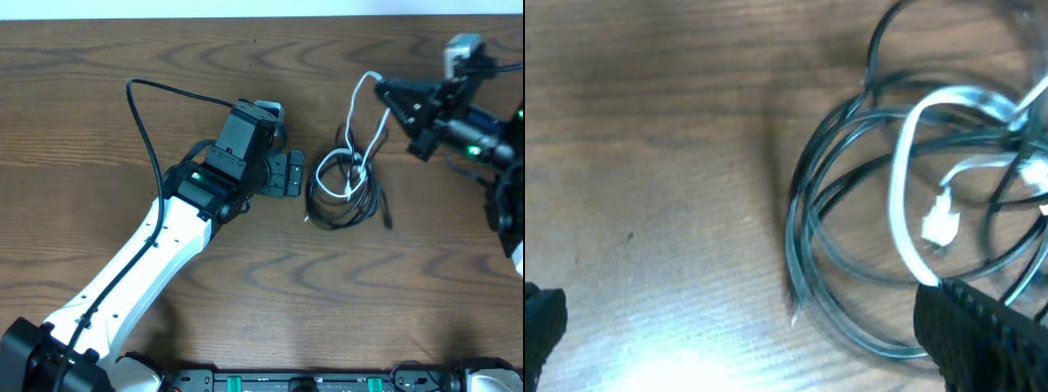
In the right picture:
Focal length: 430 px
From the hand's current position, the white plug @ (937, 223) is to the right.
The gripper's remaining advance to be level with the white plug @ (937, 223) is 17.3 centimeters.
